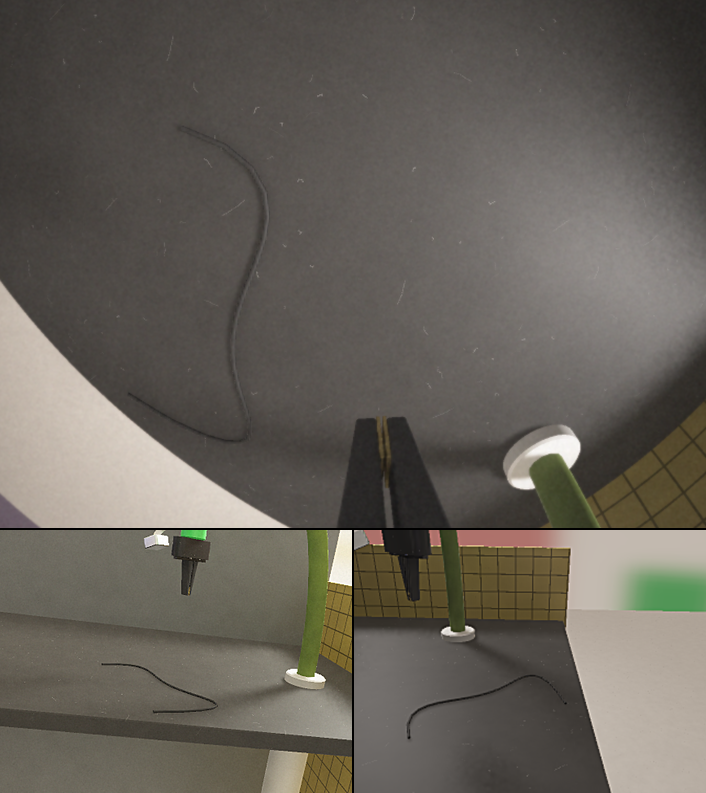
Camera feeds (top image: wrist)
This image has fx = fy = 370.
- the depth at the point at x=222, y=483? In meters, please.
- Somewhere near 0.359 m.
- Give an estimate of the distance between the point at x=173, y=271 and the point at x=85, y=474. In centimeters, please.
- Close to 259.0 cm.
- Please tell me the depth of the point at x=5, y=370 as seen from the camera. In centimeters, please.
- About 147.0 cm from the camera.
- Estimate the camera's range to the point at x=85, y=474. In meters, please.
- Depth: 1.733 m.
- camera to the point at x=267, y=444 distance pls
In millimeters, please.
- It's about 334 mm away.
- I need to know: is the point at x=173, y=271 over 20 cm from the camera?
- Yes.
